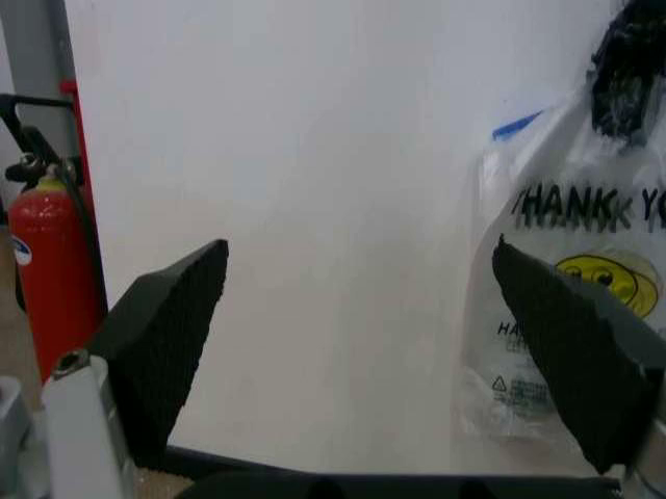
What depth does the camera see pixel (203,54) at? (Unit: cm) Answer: 49.0 centimetres
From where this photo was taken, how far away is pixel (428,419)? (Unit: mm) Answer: 552 millimetres
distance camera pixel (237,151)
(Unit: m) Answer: 0.512 metres
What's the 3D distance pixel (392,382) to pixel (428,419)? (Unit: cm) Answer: 7.6 centimetres
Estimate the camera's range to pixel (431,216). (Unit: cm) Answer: 48.8 centimetres
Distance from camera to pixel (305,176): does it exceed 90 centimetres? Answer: no
